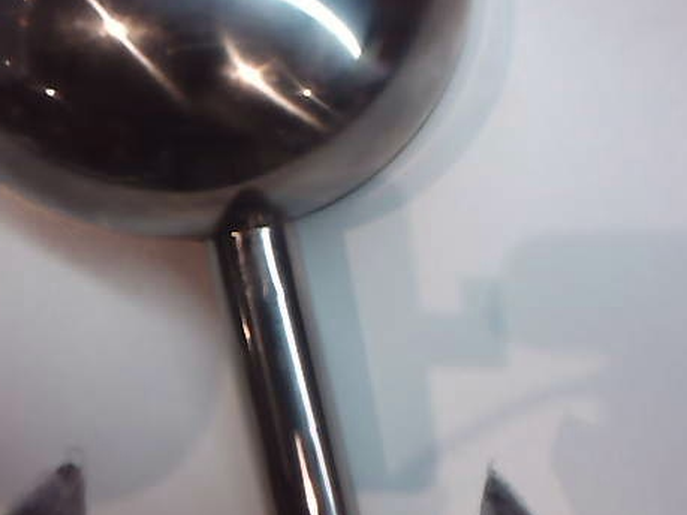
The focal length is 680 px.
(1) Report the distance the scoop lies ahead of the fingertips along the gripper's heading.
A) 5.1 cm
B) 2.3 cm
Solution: A)
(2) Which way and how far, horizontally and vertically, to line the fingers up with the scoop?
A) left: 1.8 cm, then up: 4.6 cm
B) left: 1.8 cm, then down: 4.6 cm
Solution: A)
